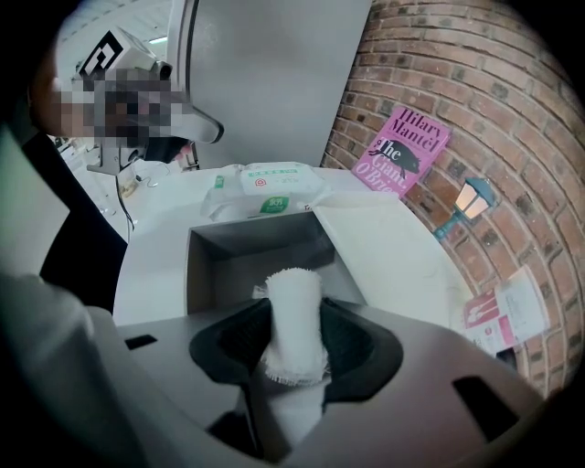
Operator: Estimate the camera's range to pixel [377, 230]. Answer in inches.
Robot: 4.6 inches
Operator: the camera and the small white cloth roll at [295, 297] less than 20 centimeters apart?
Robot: Yes
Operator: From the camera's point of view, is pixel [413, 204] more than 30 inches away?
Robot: No
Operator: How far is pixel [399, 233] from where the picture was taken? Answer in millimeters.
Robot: 120 millimeters
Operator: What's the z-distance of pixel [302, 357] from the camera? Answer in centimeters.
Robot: 7.2 centimeters
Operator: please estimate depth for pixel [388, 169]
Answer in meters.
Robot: 0.296 meters
